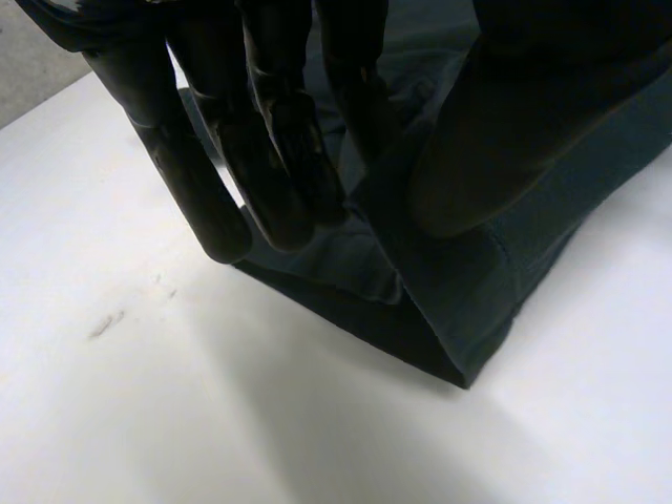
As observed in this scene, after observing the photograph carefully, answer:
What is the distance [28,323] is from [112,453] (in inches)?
5.99

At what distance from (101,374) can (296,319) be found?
0.424 ft

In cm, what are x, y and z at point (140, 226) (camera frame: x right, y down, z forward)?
(-16.4, -2.4, 34.2)

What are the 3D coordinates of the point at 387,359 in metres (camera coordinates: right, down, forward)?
(0.025, 0.051, 0.202)

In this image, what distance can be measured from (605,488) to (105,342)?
10.92 inches

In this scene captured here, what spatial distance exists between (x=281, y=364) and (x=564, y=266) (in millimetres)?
152

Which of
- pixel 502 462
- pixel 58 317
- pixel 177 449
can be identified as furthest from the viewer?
pixel 58 317

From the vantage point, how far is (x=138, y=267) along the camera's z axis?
0.307 metres

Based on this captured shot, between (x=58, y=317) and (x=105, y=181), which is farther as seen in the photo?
(x=105, y=181)

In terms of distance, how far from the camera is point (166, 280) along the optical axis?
286mm

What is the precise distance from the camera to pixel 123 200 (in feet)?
1.248

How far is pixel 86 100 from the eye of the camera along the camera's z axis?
598 mm

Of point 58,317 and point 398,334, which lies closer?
point 398,334

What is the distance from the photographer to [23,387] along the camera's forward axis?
265 millimetres

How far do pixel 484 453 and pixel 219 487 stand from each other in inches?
4.65

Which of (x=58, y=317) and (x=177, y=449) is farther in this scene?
(x=58, y=317)

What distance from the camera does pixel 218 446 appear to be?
0.199 m

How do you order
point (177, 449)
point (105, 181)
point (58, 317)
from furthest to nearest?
point (105, 181), point (58, 317), point (177, 449)

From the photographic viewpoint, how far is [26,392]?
26.2cm

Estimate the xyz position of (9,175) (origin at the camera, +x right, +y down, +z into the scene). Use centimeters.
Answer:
(-40.8, -10.0, 51.0)

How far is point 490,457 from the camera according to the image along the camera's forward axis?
6.46 inches

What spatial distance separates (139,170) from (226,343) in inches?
10.09

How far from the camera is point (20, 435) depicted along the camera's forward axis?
0.794ft
